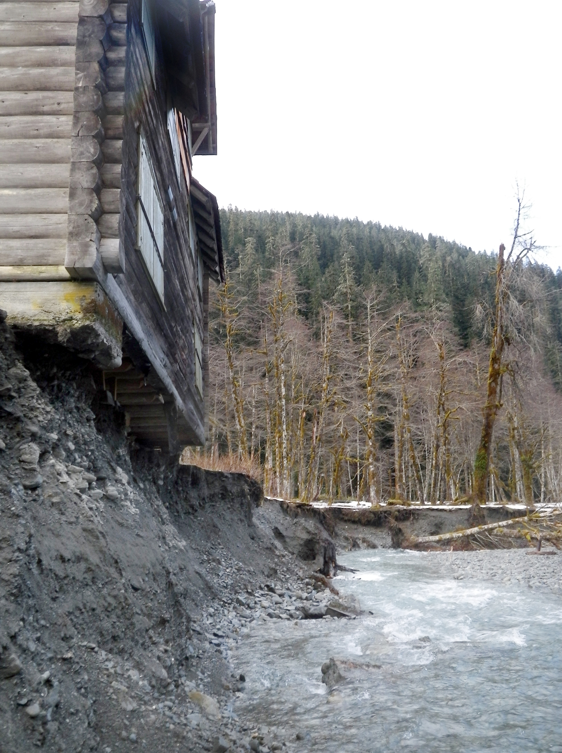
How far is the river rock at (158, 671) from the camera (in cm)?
453.5
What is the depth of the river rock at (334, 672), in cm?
580.9
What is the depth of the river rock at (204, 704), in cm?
473.0
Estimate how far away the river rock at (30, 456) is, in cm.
415.6
